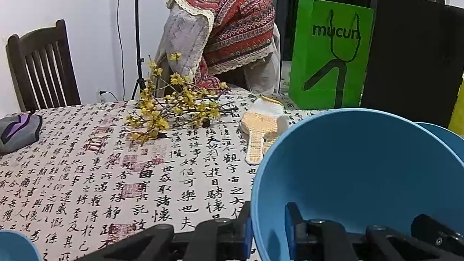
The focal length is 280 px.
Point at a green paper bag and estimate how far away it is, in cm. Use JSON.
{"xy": [329, 57], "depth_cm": 64.3}
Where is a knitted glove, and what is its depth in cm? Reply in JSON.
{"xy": [263, 127], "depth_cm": 55.3}
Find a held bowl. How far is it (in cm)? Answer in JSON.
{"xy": [384, 171], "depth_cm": 19.9}
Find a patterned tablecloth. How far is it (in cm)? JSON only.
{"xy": [90, 175], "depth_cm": 39.6}
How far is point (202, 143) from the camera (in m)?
0.519
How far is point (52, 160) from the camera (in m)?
0.413
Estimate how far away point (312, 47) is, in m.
0.622
